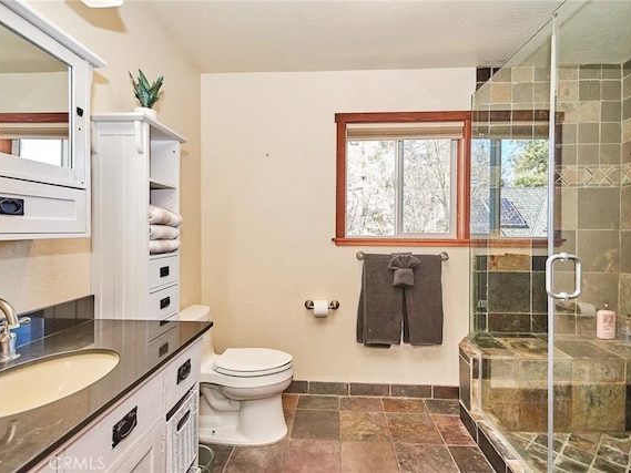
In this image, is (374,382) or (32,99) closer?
(32,99)

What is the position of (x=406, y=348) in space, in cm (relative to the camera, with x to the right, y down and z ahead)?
(65, 81, 261)

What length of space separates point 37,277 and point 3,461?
854mm

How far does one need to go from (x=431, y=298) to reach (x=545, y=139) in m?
1.19

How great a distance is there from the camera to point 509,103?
2.38m

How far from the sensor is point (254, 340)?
2654 mm

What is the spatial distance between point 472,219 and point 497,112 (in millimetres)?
730

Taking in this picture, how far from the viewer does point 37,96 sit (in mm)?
1088

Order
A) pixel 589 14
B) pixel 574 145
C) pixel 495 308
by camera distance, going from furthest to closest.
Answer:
1. pixel 495 308
2. pixel 574 145
3. pixel 589 14

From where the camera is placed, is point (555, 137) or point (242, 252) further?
point (242, 252)

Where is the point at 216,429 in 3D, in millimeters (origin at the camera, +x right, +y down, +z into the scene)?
(-569, 1110, 2059)

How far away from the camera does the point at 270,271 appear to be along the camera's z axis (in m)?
2.65

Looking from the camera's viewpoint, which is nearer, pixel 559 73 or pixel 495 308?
pixel 559 73

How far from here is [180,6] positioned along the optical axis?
6.08 ft

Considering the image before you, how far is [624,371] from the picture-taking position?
195 cm

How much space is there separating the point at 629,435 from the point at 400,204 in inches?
70.1

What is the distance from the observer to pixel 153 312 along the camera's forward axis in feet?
5.05

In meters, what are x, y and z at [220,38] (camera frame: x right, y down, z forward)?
(-0.58, -1.20, 2.16)

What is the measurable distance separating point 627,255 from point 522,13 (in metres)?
1.42

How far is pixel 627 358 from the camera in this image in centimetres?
197

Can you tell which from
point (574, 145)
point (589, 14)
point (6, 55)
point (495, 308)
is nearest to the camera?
point (6, 55)

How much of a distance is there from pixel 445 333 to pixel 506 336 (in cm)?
38

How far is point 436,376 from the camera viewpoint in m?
2.60
